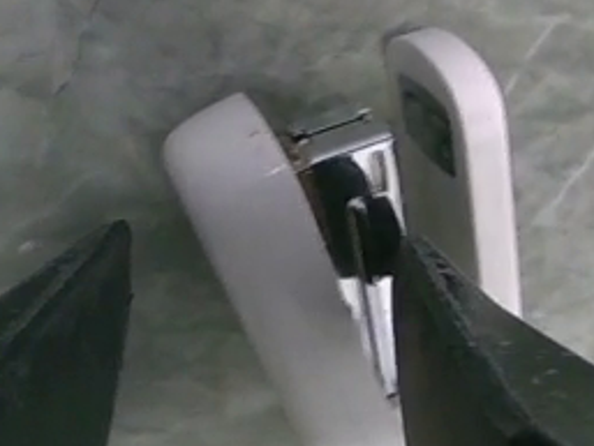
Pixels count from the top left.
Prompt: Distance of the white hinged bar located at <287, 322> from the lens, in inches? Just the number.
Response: 5.7

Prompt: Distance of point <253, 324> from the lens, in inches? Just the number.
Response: 5.7

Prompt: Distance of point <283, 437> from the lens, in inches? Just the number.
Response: 7.7

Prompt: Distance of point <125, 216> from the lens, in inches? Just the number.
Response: 6.2

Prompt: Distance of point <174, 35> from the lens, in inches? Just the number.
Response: 5.7

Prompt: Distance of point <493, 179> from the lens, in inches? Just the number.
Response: 5.6

